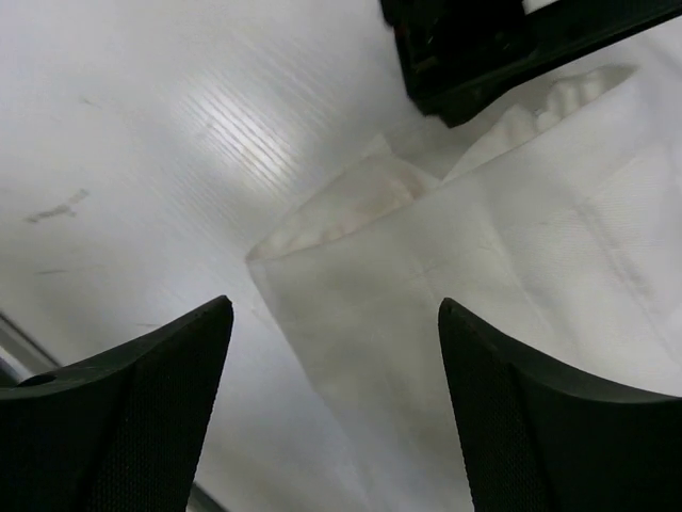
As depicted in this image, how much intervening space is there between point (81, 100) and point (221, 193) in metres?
0.106

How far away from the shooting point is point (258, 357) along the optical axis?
253 mm

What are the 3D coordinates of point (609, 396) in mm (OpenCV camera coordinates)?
(41, 23, 66)

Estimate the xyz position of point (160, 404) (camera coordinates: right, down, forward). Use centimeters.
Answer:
(-4.3, 3.5, 9.5)

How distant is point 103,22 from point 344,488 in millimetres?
324

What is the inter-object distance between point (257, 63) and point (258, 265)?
0.125 meters

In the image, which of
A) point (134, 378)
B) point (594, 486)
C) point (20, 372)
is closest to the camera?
point (594, 486)

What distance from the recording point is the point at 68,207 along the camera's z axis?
0.838ft

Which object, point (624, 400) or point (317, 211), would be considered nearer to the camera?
point (624, 400)

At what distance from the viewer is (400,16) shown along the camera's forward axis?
0.534 ft

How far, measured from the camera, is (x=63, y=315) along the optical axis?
0.832ft

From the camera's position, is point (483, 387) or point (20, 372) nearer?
point (483, 387)

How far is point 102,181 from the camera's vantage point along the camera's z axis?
25.6cm

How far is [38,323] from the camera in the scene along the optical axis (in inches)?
9.97

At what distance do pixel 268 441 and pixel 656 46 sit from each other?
344 mm

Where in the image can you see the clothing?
(426,320)

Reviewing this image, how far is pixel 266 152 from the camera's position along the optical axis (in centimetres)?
25.7

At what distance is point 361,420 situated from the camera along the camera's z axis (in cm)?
25.3
